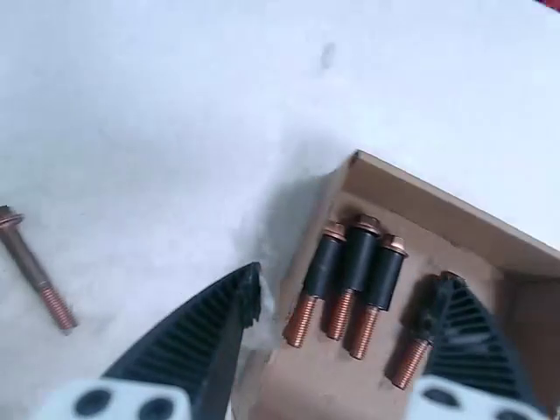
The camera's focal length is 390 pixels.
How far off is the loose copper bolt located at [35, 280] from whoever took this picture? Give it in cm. approx. 20.6 cm
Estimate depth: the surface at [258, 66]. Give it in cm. approx. 25.4 cm
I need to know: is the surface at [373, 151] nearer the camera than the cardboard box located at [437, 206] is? no
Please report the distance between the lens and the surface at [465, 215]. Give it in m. approx. 0.214 m
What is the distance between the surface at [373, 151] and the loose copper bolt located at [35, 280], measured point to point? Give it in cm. approx. 20.9 cm
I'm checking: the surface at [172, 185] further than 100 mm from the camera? yes
